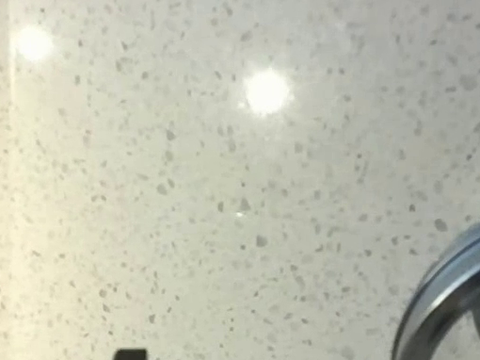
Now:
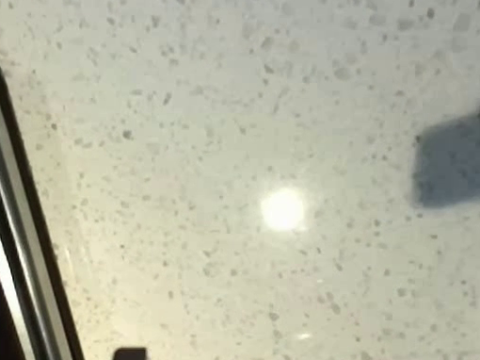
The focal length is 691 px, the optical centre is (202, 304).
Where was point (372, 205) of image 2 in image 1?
[300, 45]
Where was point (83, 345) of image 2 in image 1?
out of view
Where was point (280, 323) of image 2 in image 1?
[174, 144]
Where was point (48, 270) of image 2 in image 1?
out of view
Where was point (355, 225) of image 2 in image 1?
[277, 61]
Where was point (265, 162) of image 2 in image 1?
out of view
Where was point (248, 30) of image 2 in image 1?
out of view
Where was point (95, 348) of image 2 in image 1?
out of view
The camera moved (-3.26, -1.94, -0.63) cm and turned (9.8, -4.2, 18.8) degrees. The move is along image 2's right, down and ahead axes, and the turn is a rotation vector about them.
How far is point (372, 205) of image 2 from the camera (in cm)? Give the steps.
Same point in image 1: (300, 45)
Lens distortion: small
Corrected for the turn = (300, 45) rotated by (-9.8, 4.2, -18.8) degrees = (278, 145)
Parallax in x = 278 − 372 = -94 px
Pixels from centre = 278 − 202 = 76 px
Depth = (focal length × move right − pixels from centre × move ahead) ÷ parallax = (691 × (-3.26) − 76 × (-0.63)) ÷ (-94) = (-2252.66 − (-47.88)) ÷ (-94) = -2204.78 ÷ (-94) = 23.5 cm
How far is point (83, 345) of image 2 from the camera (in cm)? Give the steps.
Same point in image 1: out of view, so can't triangulate
Depth ≈ 31.0 cm
